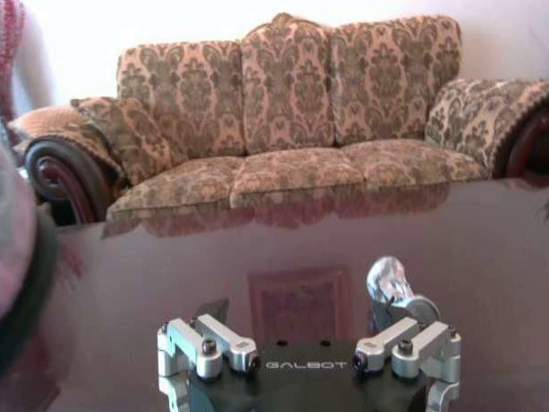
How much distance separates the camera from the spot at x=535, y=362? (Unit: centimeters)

32.8 centimeters.

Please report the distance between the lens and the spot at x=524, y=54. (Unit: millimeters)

1949 millimeters.

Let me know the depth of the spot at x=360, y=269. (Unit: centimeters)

53.6 centimeters.

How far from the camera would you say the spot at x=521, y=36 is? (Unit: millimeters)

1925 millimeters.

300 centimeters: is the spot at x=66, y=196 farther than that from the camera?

No.

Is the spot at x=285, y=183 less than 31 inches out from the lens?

No.

